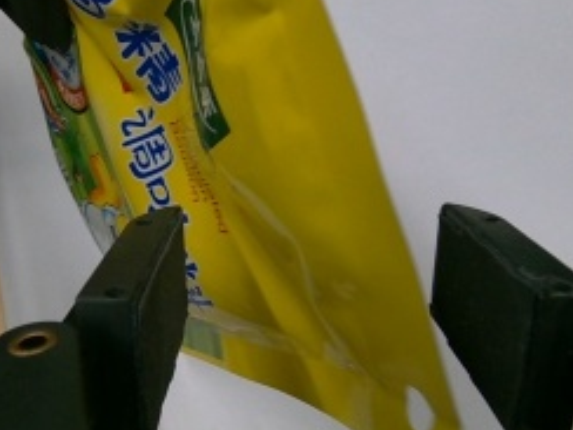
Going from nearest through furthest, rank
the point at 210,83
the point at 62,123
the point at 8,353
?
the point at 8,353
the point at 210,83
the point at 62,123

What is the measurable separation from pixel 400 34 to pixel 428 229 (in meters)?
0.167

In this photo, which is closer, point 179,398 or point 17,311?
point 179,398

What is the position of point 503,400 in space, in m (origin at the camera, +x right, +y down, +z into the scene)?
(0.033, 0.028, 0.080)

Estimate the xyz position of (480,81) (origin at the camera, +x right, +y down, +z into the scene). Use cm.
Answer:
(13.3, -9.2, 35.5)

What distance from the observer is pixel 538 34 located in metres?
0.375

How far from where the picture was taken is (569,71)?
0.355 m

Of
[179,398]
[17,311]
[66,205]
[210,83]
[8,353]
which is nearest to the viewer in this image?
[8,353]

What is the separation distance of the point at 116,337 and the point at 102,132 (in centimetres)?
10.3

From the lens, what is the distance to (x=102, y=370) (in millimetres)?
70

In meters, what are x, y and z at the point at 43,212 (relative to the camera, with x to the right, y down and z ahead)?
(-0.155, -0.002, 0.319)

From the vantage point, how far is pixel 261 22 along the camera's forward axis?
0.295 feet

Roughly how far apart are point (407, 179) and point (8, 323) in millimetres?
249

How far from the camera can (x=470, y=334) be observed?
0.292 feet

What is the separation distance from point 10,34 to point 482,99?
0.374m

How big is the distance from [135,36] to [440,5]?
1.098 ft

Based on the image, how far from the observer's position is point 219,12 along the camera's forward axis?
0.094 meters

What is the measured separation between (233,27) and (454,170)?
0.827 ft

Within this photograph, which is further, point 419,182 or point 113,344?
point 419,182

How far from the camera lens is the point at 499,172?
0.316 m

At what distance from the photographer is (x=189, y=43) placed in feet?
0.363

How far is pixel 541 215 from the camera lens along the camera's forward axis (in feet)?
0.983

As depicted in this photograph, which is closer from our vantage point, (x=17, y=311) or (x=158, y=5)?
(x=158, y=5)
